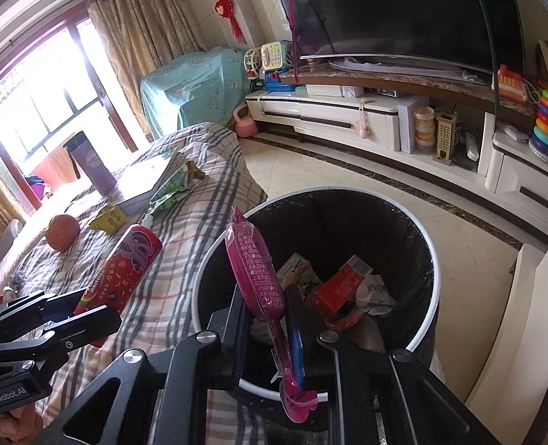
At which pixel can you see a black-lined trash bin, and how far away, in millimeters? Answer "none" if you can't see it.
(428,336), 123 millimeters
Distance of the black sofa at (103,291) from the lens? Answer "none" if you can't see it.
none
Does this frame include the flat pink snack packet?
yes
